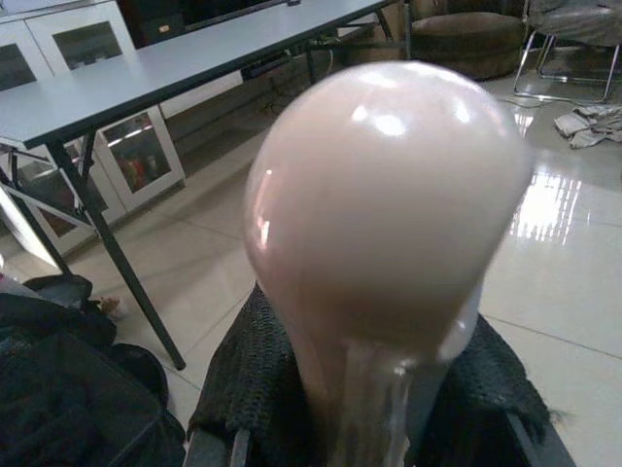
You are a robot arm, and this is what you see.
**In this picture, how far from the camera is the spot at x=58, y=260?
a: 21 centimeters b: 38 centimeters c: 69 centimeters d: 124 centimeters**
d

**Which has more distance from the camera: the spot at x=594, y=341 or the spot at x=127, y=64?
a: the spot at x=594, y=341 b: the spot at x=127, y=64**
b

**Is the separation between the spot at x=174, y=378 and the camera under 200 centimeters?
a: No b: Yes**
b

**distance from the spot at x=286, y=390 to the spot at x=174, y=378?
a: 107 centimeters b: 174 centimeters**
a

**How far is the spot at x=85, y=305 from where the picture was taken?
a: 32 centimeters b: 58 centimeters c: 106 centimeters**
c

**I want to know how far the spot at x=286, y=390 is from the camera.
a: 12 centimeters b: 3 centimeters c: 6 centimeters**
c

